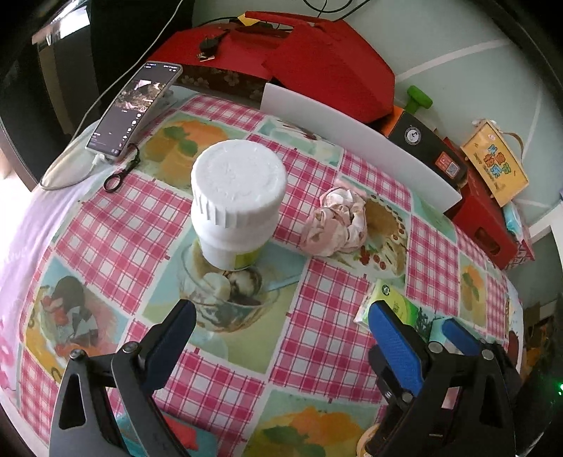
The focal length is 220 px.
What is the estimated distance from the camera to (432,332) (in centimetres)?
19.6

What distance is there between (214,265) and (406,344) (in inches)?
6.21

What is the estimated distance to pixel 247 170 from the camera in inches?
4.11

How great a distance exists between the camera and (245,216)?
0.100 metres

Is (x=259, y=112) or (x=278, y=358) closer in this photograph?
(x=278, y=358)

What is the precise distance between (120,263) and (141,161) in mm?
122

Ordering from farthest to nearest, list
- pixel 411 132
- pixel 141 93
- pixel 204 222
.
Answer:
pixel 411 132 → pixel 141 93 → pixel 204 222

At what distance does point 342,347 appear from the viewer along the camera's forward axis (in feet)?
0.574

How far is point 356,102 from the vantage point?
0.862ft

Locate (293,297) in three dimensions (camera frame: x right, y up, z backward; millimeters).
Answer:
(11, -49, -186)

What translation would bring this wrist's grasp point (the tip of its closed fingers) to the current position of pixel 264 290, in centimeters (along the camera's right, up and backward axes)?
(-1.4, -0.7, -5.3)

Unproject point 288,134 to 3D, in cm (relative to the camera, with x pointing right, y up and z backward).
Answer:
(1.1, 14.6, -26.7)

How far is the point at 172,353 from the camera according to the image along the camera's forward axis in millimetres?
76

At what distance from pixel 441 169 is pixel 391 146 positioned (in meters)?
0.109

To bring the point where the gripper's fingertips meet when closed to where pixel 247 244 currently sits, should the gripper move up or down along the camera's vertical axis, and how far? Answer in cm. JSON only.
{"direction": "up", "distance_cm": 3.3}

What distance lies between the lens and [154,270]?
16.4 cm

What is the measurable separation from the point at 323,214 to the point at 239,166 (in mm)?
107

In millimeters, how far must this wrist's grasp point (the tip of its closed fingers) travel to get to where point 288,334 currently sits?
60

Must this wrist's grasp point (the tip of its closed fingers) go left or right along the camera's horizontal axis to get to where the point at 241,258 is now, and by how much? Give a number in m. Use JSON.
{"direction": "left", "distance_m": 0.027}

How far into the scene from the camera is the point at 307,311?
184mm

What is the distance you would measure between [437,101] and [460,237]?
40.0 centimetres

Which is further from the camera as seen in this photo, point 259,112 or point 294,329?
point 259,112

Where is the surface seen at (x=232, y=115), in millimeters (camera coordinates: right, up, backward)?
(-67, 176, -260)

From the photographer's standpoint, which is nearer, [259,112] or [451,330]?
[451,330]

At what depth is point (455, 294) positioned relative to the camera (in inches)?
9.26

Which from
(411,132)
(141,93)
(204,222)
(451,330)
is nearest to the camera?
(204,222)

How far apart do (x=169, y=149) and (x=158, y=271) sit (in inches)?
5.79
